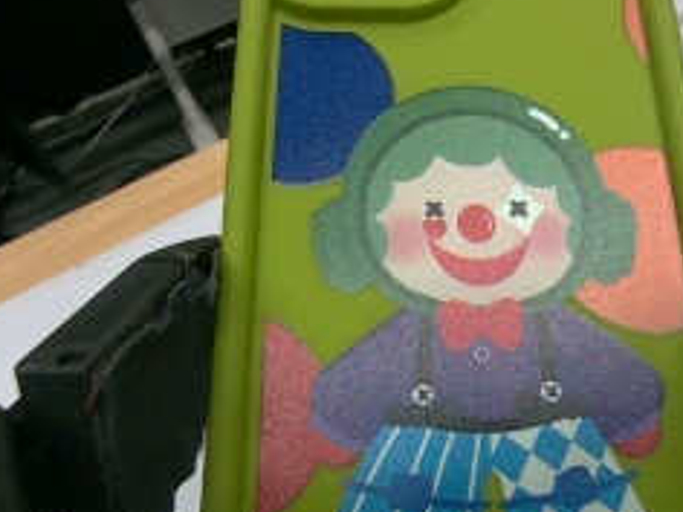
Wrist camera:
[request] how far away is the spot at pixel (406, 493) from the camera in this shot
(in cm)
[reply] 7.7 cm.
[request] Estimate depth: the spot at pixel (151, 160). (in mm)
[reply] Looks like 1769 mm.
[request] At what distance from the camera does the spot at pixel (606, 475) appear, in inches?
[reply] The camera is 3.0 in from the spot at pixel (606, 475).
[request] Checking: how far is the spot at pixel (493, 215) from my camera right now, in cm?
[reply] The spot at pixel (493, 215) sits about 8.7 cm away.
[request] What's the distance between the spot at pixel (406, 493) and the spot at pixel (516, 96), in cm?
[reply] About 5.9 cm.
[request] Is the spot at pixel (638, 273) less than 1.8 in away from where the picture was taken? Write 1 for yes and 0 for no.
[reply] 0
